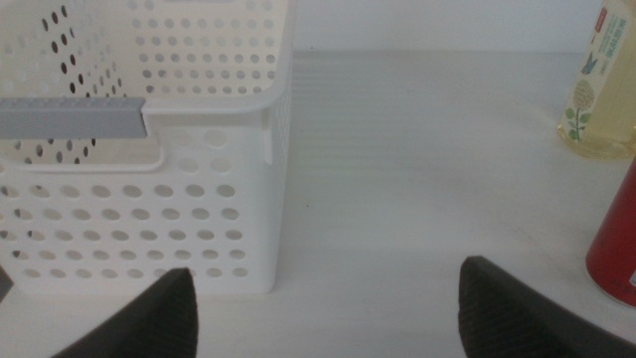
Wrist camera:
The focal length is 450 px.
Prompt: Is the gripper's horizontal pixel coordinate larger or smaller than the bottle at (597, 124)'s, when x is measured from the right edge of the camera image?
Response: larger

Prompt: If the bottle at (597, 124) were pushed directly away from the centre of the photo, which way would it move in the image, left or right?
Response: right

